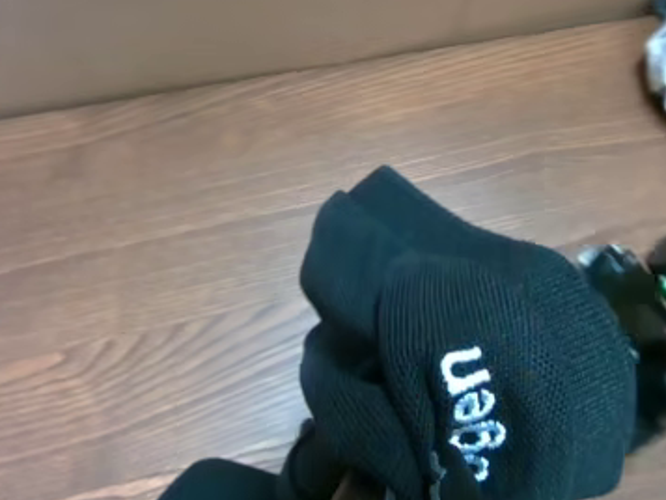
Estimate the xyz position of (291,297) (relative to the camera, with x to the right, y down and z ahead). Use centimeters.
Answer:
(-3.6, 4.5, 57.9)

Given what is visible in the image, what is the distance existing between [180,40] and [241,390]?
1.095 ft

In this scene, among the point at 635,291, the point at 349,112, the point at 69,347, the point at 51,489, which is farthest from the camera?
the point at 349,112

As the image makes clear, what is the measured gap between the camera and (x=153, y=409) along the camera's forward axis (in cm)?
54.6

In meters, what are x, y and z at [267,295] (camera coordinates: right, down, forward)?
(-0.058, 0.043, 0.581)

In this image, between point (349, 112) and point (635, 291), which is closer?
point (635, 291)

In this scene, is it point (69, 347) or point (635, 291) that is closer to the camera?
point (635, 291)

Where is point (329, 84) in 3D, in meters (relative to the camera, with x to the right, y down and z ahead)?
(-0.002, -0.180, 0.669)

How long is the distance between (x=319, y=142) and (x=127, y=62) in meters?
0.198

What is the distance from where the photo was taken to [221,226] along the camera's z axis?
0.610 metres

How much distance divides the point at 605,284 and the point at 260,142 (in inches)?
15.28

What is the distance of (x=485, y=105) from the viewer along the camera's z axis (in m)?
0.654

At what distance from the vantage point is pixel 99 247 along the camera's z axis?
606 mm

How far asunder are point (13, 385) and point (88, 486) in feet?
0.367

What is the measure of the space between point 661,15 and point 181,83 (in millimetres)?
569

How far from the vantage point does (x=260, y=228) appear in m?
0.608

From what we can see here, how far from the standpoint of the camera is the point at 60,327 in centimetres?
57.8

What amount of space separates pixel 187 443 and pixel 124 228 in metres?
0.214

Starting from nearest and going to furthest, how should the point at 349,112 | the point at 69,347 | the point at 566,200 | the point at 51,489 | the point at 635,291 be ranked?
1. the point at 635,291
2. the point at 51,489
3. the point at 69,347
4. the point at 566,200
5. the point at 349,112

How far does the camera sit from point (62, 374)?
0.561 meters

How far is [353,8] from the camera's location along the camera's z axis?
599 millimetres

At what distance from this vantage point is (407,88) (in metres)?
0.664

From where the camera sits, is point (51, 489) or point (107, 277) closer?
point (51, 489)
